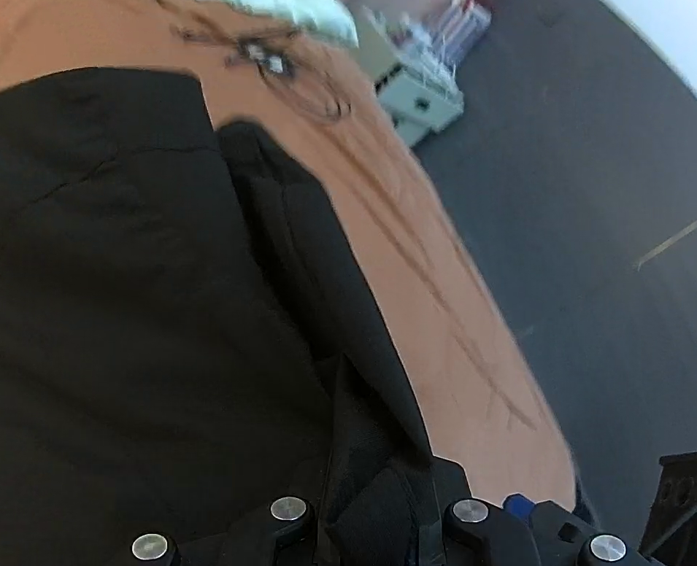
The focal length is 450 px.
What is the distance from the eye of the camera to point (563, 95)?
1522 mm

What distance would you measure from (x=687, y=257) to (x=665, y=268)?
0.09 meters

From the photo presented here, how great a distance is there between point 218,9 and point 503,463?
0.94m

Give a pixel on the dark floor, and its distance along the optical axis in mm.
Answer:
(628, 238), 1379 mm

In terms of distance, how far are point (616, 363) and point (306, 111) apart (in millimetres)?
1373

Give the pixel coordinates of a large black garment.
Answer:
(82, 273)

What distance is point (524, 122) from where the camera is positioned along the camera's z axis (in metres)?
1.65

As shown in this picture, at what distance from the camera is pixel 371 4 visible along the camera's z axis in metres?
1.67

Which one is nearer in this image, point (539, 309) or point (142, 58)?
point (142, 58)

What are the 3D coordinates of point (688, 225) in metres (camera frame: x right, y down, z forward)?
(1.166, -0.217, 1.216)

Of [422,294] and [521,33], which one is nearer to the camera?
[422,294]

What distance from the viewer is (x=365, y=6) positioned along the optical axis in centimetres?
166.3

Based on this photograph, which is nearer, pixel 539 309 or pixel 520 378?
pixel 520 378

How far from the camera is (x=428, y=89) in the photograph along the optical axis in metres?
1.67

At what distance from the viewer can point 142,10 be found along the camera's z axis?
0.60 meters

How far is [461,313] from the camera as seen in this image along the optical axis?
71.5 centimetres

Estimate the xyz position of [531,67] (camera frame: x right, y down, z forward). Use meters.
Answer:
(0.748, -0.911, 1.608)

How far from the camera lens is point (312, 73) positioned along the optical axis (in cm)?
84.2
